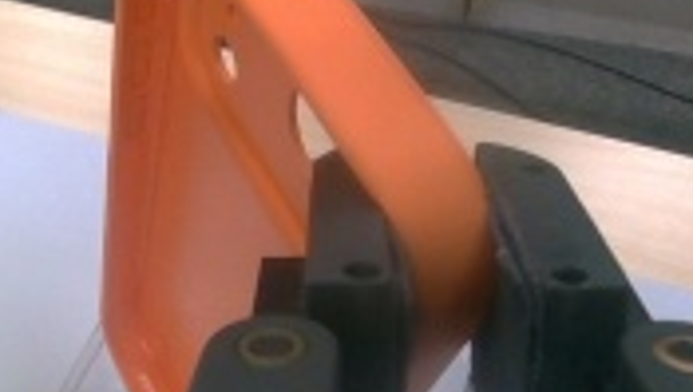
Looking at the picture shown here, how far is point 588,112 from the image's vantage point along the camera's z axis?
150.7 cm

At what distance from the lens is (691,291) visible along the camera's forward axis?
0.337m

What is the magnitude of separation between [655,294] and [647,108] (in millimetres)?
1270

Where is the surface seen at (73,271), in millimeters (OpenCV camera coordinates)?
(-105, 29, 332)

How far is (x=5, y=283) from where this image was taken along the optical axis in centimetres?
32.8

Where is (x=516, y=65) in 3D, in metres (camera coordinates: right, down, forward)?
(0.316, -0.243, 1.589)

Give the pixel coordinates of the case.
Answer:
[196,144]

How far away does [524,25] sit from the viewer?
166.5 cm

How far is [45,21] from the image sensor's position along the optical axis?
479 mm

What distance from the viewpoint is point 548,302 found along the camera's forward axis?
74 millimetres

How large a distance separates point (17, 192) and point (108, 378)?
0.339 ft

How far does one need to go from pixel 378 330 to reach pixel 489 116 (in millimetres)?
370

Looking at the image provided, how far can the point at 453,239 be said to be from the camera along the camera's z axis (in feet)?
0.289

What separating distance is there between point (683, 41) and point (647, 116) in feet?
0.748

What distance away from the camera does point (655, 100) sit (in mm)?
1533
